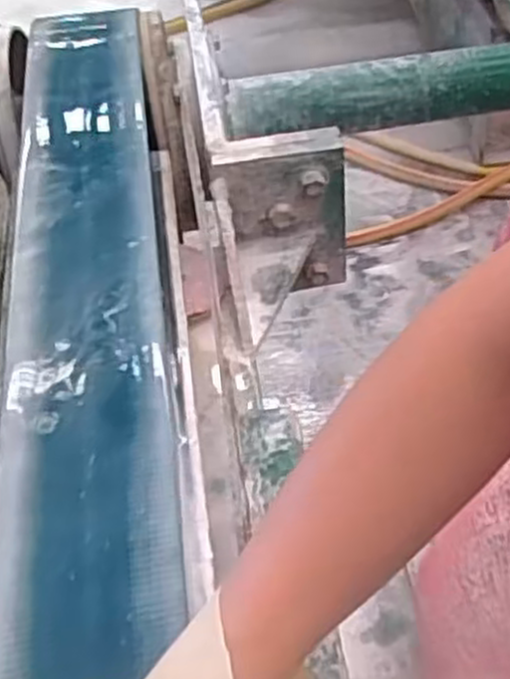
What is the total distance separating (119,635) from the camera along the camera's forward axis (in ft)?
1.564

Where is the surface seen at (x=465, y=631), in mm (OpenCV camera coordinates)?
(172, 235, 644)

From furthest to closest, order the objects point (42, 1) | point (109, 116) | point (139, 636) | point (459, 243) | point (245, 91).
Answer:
point (42, 1) > point (459, 243) > point (245, 91) > point (109, 116) > point (139, 636)

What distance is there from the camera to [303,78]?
3.148 feet

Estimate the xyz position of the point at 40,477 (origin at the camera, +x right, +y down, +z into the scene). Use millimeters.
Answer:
(-135, 87, 544)

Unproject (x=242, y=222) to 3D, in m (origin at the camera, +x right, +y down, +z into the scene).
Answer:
(-0.011, -0.126, 0.842)

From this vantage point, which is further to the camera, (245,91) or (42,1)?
(42,1)

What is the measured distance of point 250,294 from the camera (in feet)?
2.705

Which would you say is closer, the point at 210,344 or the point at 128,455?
the point at 128,455

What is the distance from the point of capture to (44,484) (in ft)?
1.776

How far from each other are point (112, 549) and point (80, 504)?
0.040 metres

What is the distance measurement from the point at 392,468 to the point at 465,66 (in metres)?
0.814

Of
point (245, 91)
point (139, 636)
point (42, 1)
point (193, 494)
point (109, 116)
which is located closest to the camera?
point (139, 636)

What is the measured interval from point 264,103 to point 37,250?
0.399 meters

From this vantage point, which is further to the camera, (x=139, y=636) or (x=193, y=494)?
(x=193, y=494)

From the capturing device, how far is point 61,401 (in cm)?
57.8

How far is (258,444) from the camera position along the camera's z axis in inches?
21.65

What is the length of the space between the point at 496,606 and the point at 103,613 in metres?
0.325

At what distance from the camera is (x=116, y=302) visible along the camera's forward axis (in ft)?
2.077

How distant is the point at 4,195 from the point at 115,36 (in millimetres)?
252

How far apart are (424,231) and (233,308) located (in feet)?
3.333

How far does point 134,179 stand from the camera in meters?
0.714

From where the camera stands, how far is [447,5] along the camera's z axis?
173.4 centimetres
